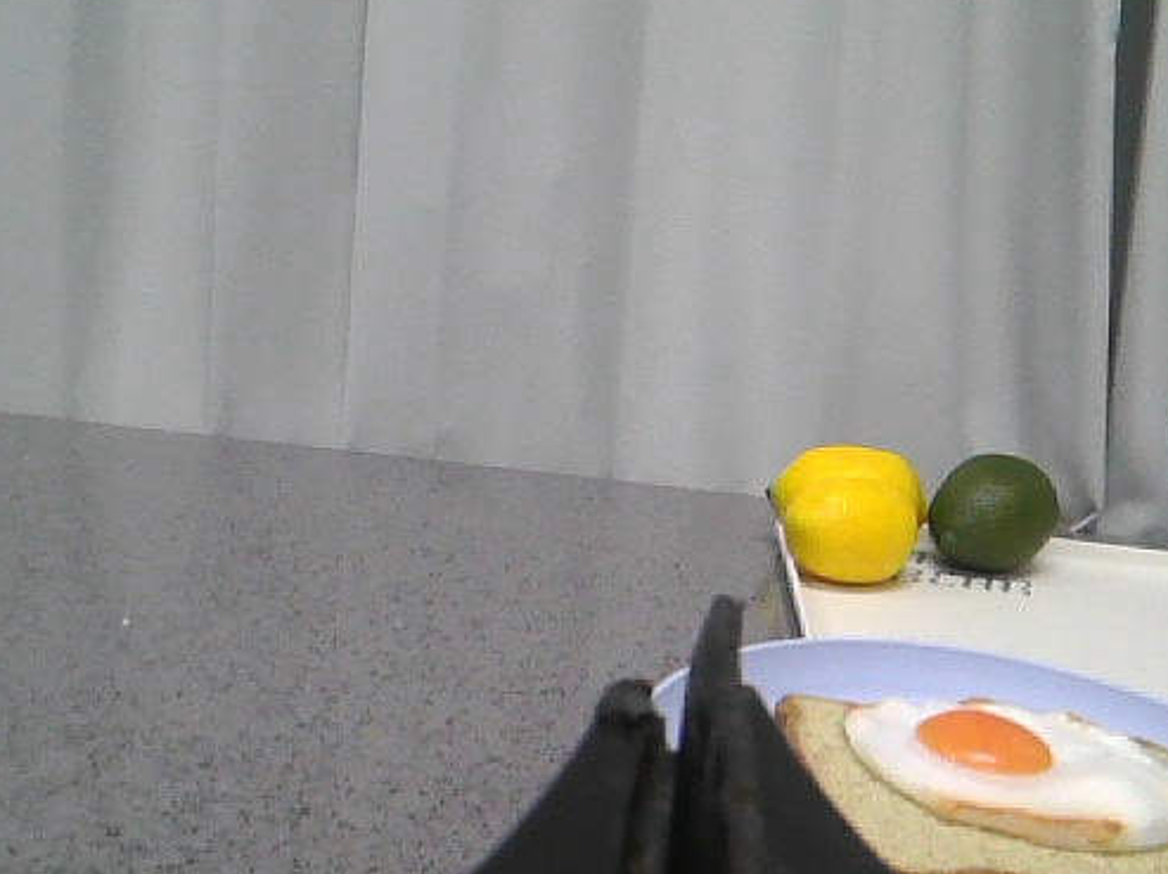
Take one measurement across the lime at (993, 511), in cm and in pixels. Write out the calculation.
Physical size ≈ 6.8 cm
Edge pixels: (993, 453), (993, 572)
Apparent size = 572 - 453 = 119 px
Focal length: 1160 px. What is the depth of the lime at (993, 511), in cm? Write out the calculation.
Depth = focal length · physical size / apparent size = 1160 · 6.8 / 119 = 66.3 cm
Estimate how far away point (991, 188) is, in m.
0.76
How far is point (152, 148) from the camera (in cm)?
73.7
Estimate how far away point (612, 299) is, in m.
0.77
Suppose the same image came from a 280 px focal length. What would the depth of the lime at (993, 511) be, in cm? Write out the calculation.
Depth = focal length · physical size / apparent size = 280 · 6.8 / 119 = 16.0 cm
